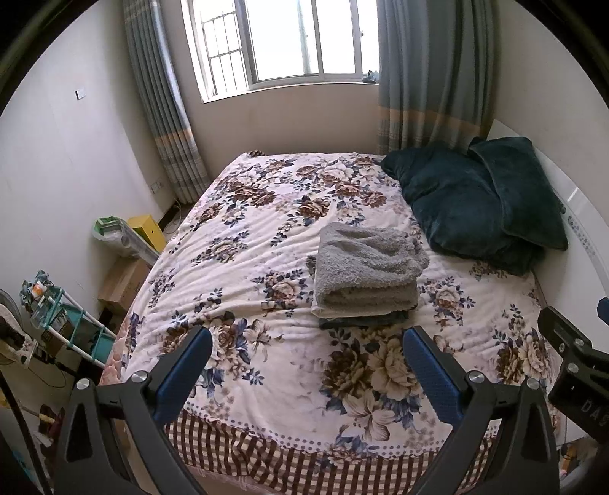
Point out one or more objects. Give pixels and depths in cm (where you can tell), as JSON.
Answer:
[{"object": "folded grey fleece pants", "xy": [365, 272], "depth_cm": 54.7}, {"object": "window", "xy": [286, 42]}, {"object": "rack", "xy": [69, 324]}, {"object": "bed", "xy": [244, 244], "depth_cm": 102.5}]

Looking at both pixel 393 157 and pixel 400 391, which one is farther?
pixel 393 157

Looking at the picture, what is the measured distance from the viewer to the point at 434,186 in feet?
3.145

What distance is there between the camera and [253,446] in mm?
459

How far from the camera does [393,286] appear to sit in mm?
550

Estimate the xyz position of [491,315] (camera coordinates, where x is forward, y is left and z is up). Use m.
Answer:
(0.660, -0.711, -0.219)

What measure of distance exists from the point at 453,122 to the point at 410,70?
1.632 ft

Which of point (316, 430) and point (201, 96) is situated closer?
point (316, 430)

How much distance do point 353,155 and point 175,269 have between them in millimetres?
1340

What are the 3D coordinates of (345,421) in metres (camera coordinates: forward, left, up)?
(0.521, -0.111, -0.447)

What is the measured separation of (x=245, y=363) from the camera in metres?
0.663

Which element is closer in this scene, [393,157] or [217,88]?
[393,157]

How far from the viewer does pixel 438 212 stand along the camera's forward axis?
34.83 inches

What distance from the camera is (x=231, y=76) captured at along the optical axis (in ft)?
5.133

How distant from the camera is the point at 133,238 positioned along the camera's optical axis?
1.406 m

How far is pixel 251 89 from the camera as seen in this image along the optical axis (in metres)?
1.576

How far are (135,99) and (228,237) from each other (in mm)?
1872

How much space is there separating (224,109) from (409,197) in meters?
1.673
